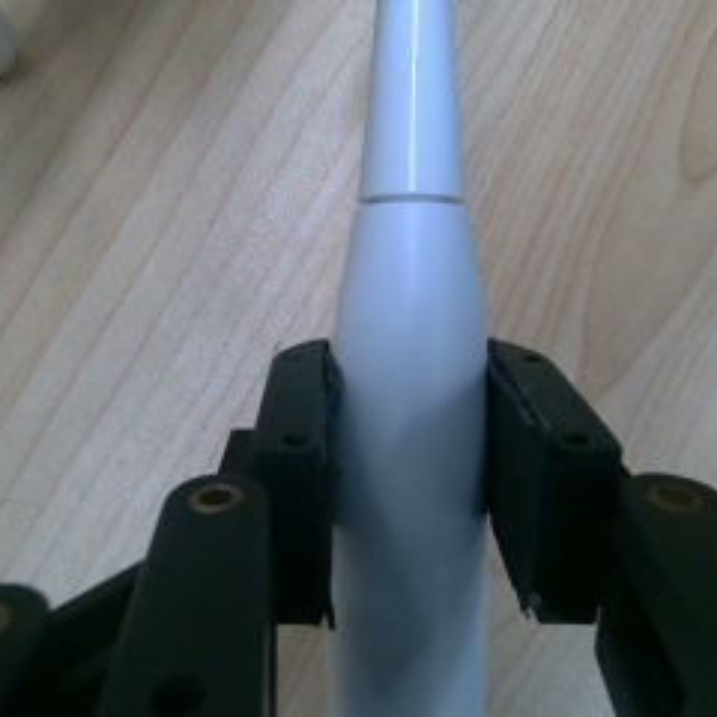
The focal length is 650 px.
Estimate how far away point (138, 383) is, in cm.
14.3
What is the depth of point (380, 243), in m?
0.096
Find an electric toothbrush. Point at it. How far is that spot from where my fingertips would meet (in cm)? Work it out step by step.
Where the fingertips would meet: pixel (395, 370), depth ≈ 11.2 cm
Electric toothbrush: pixel (410, 449), depth ≈ 9.3 cm
Ahead = object depth − fingertip depth = 9.3 − 11.2 = -1.9 cm
Right of the fingertips ≈ 0.1 cm
Down from the fingertips ≈ 1.1 cm
Straight-line distance = √(ahead² + right² + down²) = √((-1.9)² + 0.1² + 1.1²) = 2.2 cm
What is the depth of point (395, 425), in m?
0.093
